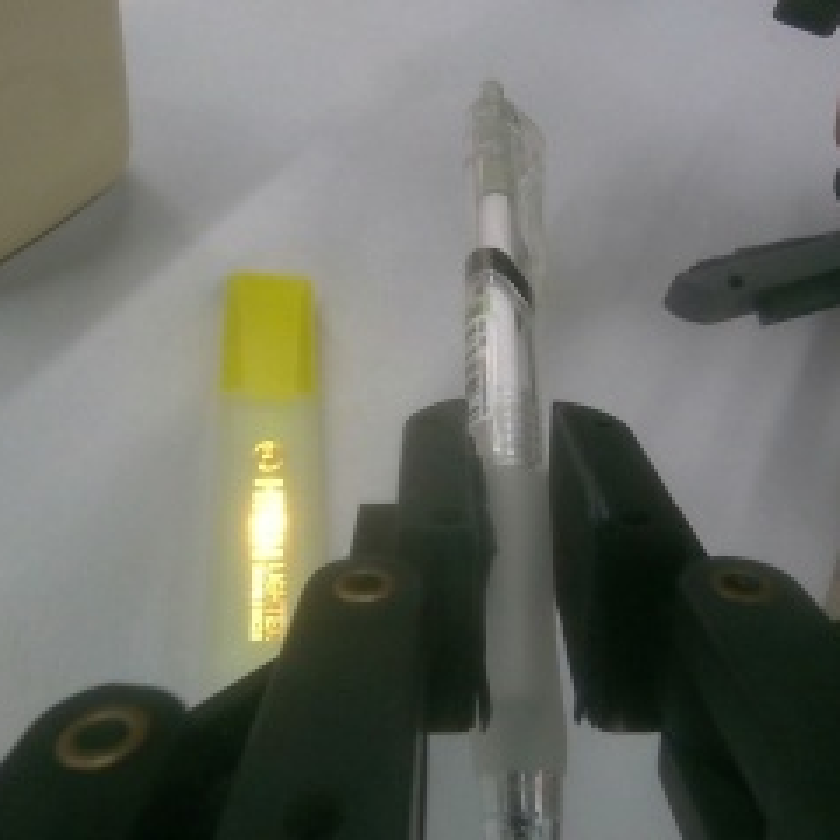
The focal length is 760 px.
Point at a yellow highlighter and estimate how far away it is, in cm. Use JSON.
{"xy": [271, 495], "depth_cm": 17.0}
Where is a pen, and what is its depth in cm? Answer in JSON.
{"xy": [523, 743], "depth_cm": 7.8}
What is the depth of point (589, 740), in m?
0.173
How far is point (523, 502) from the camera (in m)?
0.089
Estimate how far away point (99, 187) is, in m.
0.211
